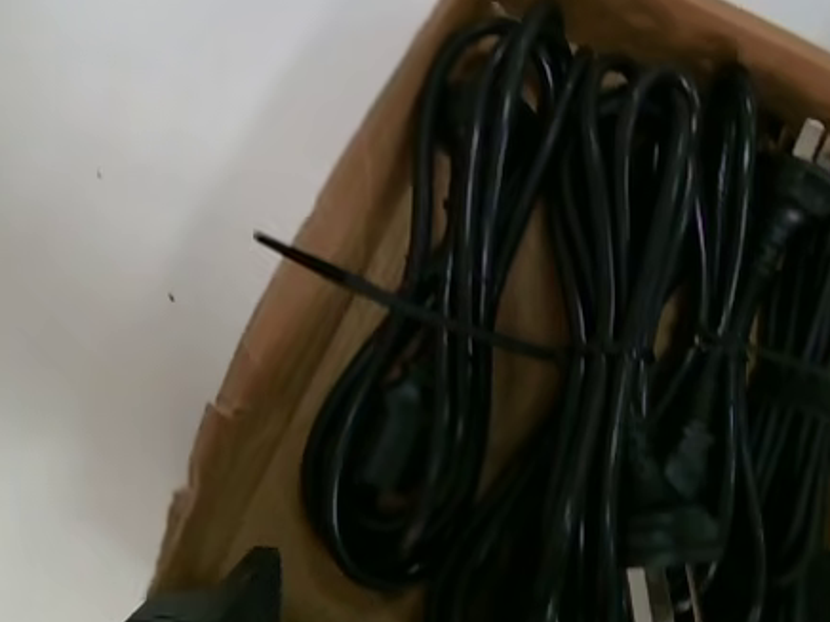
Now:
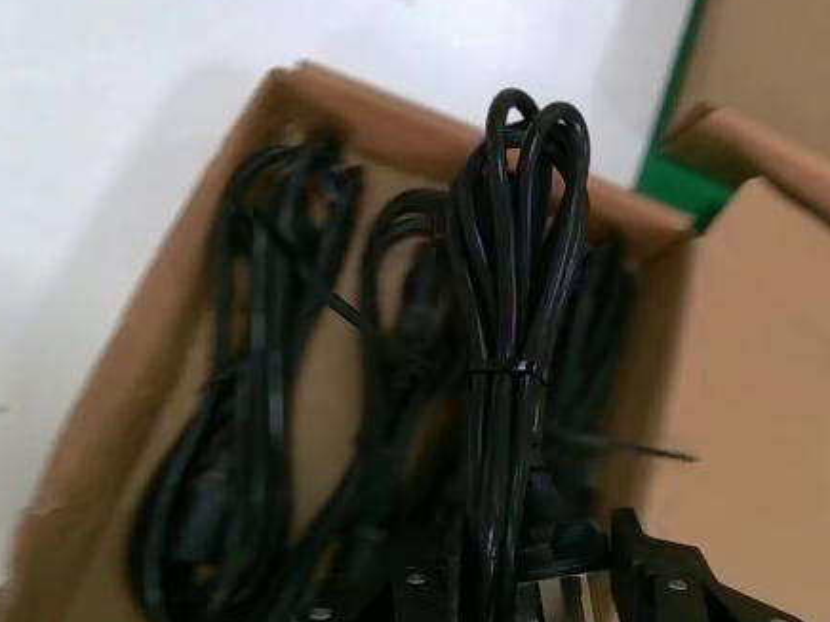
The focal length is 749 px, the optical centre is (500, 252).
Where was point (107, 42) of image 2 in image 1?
out of view
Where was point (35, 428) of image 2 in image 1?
[207, 322]
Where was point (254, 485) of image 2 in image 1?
[452, 407]
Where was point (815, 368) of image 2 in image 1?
out of view
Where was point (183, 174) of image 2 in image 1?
[375, 52]
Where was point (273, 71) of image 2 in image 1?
out of view
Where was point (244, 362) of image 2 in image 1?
[443, 267]
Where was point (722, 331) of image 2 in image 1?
out of view
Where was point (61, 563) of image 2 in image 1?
[237, 472]
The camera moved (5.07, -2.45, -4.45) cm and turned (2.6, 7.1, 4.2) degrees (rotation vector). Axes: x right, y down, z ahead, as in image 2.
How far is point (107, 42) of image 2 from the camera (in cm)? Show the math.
Match in image 1: out of view, so can't triangulate
Estimated depth ~ 33.3 cm
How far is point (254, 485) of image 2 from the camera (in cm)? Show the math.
Match in image 1: (452, 407)
Lens distortion: small
Corrected for the turn = (452, 407) rotated by (-2.6, -7.1, -4.2) degrees = (370, 452)
Shift in x = 370 - 254 = 116 px
Pixels from centre = 370 - 500 = -130 px
Depth = (focal length * move right - pixels from centre * move ahead) / shift = (749 * 5.07 - (-130) * (-4.45)) / 116 = (3797.43 - 578.5) / 116 = 3218.93 / 116 = 27.7 cm
